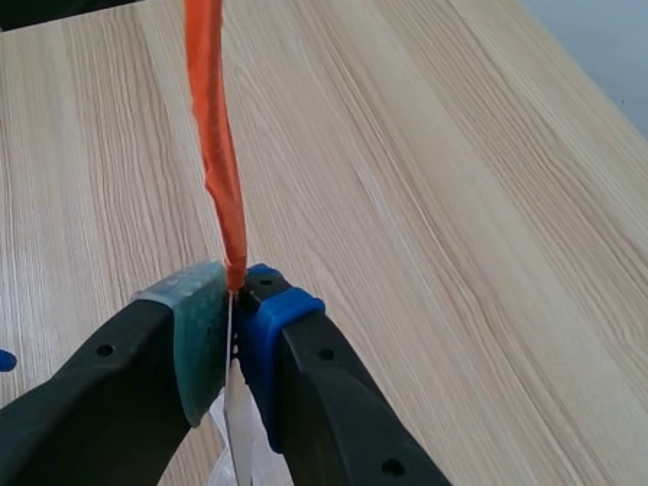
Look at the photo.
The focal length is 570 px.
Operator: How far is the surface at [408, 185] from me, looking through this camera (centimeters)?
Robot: ~49.1 centimeters
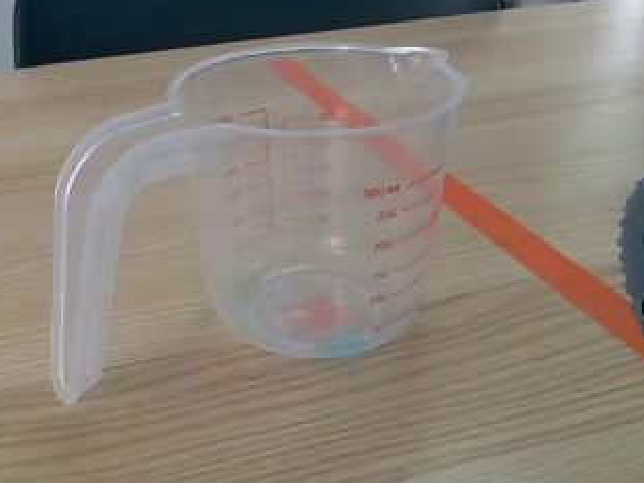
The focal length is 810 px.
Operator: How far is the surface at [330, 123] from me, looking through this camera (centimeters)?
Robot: ~29.2 centimeters
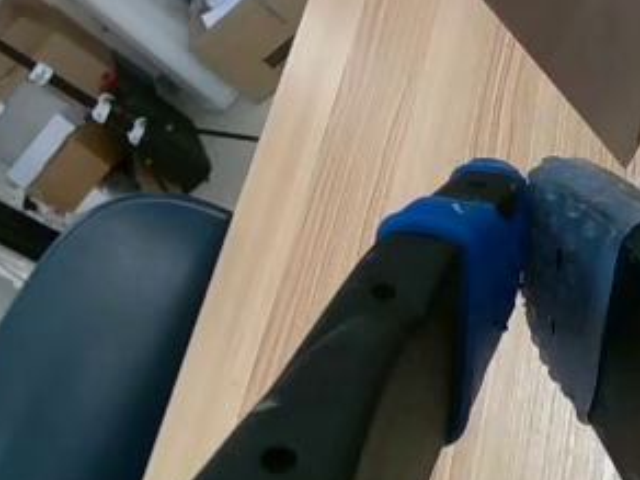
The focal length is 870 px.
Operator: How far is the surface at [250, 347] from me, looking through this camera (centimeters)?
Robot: ~52.1 centimeters
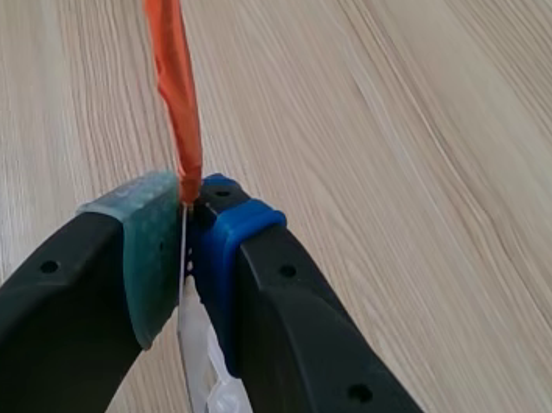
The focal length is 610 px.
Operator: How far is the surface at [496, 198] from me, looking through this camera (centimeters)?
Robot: ~43.2 centimeters
